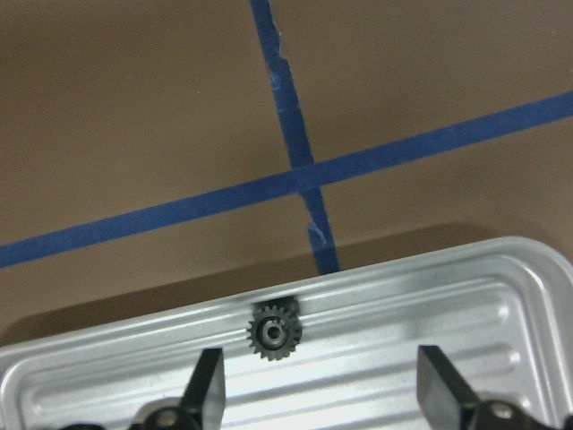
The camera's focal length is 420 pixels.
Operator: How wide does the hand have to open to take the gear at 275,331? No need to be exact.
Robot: Looks like 21 millimeters.
